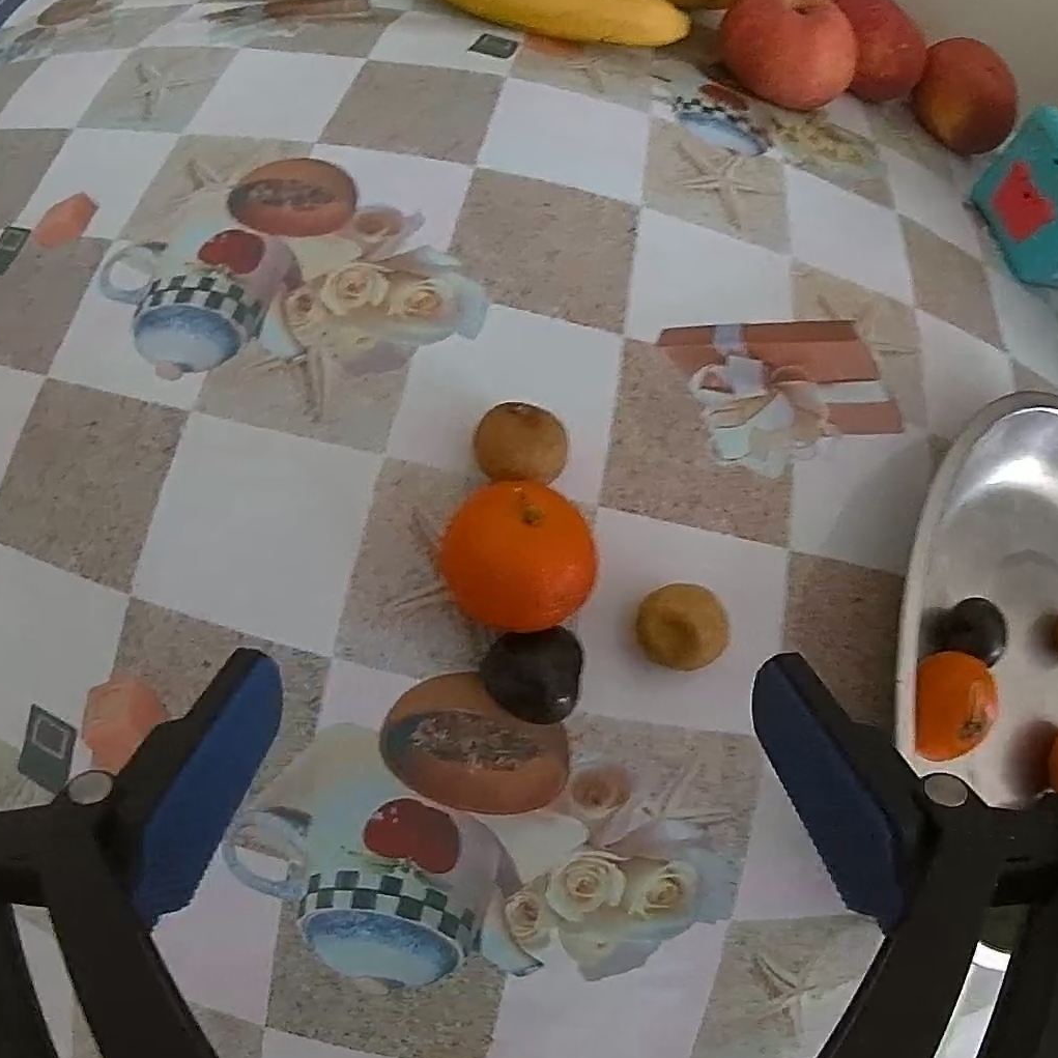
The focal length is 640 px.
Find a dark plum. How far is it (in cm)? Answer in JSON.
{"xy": [534, 674], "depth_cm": 15.7}
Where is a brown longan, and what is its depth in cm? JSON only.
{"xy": [522, 440], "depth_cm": 17.3}
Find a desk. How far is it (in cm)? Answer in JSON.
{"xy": [254, 473], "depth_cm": 18.3}
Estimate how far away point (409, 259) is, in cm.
21.3
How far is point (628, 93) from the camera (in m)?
0.256
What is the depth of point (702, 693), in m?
0.178
